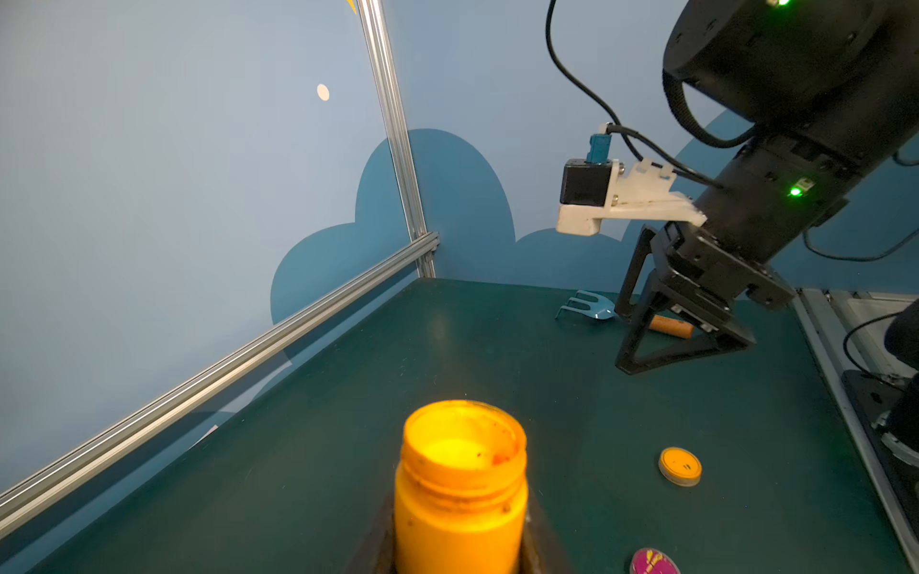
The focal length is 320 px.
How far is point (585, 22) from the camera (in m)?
0.48
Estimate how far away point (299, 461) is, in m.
0.39
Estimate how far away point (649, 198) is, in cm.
21.3
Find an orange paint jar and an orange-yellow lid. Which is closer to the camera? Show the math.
Orange paint jar: at (461, 473), depth: about 6.1 cm
Orange-yellow lid: at (681, 467), depth: about 30.6 cm
Compare the depths: 6.1 < 30.6
Closer: orange paint jar
